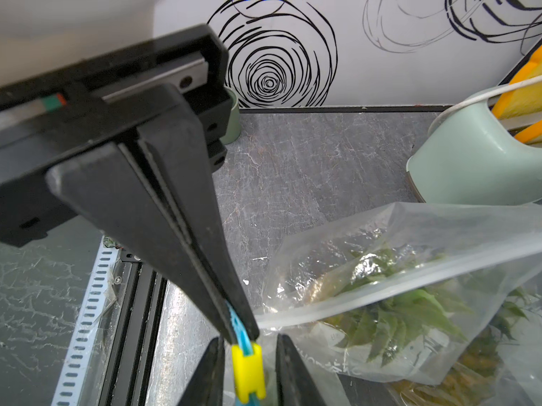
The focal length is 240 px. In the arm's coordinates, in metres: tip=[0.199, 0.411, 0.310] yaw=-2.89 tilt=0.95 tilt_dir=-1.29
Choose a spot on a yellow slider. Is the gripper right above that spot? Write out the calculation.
Yellow slider: at (248, 372)
Spot straight below the gripper: (251, 346)
Error right in the picture ≈ 0.000 m
Error up in the picture ≈ -0.006 m
Picture right, in the arm's axes = (cos(yaw), sin(yaw)) = (cos(-2.89), sin(-2.89)) = (-0.969, -0.249)
Picture up, in the arm's axes = (-sin(yaw), cos(yaw)) = (0.249, -0.969)
Move = error right · picture right + error up · picture up = 0.000 · (-0.969, -0.249) + (-0.006) · (0.249, -0.969) = (-0.001, 0.006) m
Target = tip + move = (0.199, 0.411) + (-0.001, 0.006) = (0.198, 0.417) m
Length of the move = √((-0.001)² + 0.006²) = 0.006 m
Lined up (within 0.02 m)? 0.006 < 0.02, so yes
